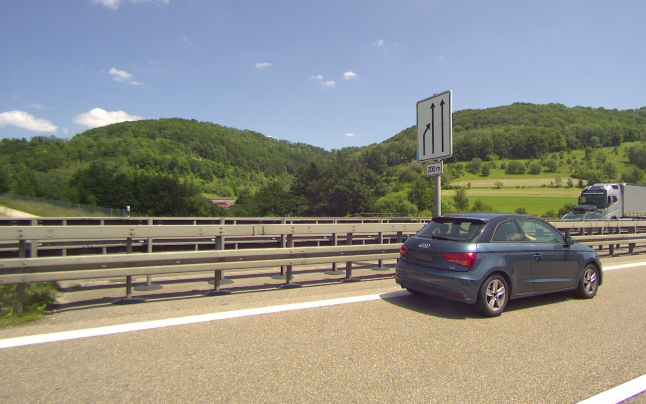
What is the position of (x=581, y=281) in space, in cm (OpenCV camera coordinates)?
(443, 130, 650)

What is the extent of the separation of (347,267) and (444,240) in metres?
4.67

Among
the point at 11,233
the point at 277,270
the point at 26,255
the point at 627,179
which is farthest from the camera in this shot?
the point at 627,179

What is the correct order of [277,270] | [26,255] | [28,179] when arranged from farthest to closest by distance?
[28,179] → [277,270] → [26,255]

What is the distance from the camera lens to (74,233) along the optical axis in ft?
18.7

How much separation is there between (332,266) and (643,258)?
9.34 m

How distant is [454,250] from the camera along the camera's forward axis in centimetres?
510

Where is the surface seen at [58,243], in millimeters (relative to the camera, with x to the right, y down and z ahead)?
(-4426, 675, 6728)

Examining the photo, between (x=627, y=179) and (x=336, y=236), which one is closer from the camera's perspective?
(x=336, y=236)

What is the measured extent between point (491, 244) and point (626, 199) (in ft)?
131

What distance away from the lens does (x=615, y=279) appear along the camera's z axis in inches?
304

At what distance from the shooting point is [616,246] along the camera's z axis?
1506 cm

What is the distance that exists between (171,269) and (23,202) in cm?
6790

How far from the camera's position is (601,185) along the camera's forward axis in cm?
3521

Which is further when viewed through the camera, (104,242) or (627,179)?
(627,179)

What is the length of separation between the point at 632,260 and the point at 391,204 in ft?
215

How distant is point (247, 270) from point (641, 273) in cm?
895

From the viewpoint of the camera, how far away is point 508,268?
5.45 m

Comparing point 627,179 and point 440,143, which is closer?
point 440,143

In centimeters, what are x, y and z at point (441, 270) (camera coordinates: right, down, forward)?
(152, 85, 496)

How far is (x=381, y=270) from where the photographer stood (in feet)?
18.4

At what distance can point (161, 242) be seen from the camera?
24.7ft

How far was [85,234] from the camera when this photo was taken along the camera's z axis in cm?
581
